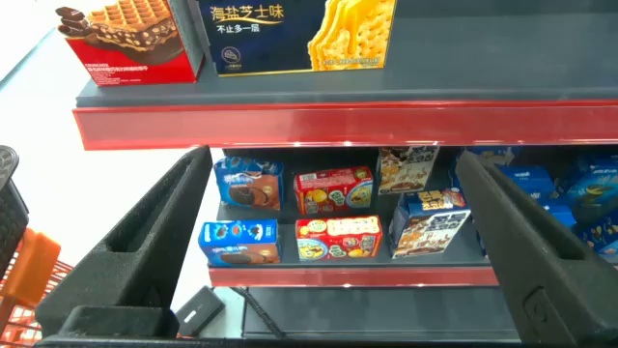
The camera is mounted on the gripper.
Estimate the distance between the camera and the spot at pixel (274, 137). Reply in plain English.
Answer:
The spot at pixel (274, 137) is at a depth of 287mm.
Give the depth of the spot at pixel (353, 67) relative to the camera. Reply in plain English.
Answer:
The distance between the camera and the spot at pixel (353, 67) comes out to 292mm.
What distance is the spot at pixel (439, 110) from the camera at? Reply in plain English.
Answer:
From the look of it, the spot at pixel (439, 110) is 274mm from the camera.
which is nearer, the spot at pixel (97, 51) or the spot at pixel (462, 59)
Reply in plain English.
Answer:
Depth-wise, of the spot at pixel (97, 51) and the spot at pixel (462, 59), the nearer is the spot at pixel (97, 51).
Let me know whether the spot at pixel (112, 31) is farther from the camera than 100mm.
Answer:
Yes
Depth reading at the spot at pixel (217, 293)? Reply in plain English.
Answer:
From where the picture was taken, the spot at pixel (217, 293) is about 1003mm away.
